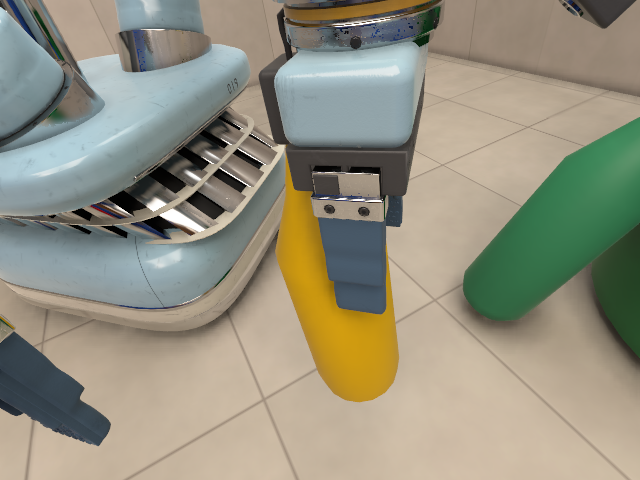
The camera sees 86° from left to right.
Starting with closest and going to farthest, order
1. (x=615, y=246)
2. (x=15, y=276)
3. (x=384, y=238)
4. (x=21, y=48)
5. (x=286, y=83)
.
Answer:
(x=286, y=83), (x=384, y=238), (x=21, y=48), (x=615, y=246), (x=15, y=276)

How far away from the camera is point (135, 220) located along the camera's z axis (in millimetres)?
466

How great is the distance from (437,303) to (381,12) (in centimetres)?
49.7

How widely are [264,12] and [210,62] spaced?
1.056 meters

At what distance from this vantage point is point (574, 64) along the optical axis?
3.564ft

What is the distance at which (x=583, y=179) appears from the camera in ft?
1.159

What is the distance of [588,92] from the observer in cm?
104.3

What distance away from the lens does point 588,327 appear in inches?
19.04

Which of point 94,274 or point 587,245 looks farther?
point 94,274

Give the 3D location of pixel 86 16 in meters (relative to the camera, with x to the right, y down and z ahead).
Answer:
(-0.793, -0.759, 1.170)

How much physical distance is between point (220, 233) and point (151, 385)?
0.803 ft

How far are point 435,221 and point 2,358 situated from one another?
67.6 centimetres

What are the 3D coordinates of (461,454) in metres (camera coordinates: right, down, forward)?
(0.161, 0.243, 0.391)

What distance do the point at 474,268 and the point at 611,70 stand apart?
0.980 metres

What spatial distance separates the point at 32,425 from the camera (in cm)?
48.6

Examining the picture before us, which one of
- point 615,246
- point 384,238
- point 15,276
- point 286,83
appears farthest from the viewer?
point 15,276

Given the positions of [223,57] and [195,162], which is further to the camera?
[223,57]

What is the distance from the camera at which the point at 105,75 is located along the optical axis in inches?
23.46

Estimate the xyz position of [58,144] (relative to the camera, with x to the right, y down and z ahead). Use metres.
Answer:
(-0.286, -0.105, 0.377)

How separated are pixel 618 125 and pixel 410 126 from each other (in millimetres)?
1079

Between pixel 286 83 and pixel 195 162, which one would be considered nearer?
pixel 286 83

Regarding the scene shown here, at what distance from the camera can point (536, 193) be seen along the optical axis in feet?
1.348

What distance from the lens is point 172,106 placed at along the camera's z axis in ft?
1.516
